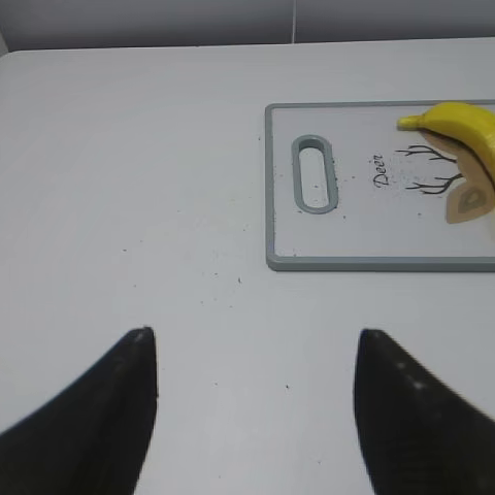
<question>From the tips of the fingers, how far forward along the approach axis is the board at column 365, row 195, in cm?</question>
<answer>35</answer>
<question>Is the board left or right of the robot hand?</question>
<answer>right</answer>
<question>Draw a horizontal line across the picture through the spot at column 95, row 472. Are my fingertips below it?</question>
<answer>no</answer>
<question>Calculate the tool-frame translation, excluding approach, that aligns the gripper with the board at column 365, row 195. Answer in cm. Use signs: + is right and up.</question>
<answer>[11, -6]</answer>
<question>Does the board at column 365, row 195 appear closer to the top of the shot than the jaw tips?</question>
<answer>yes</answer>
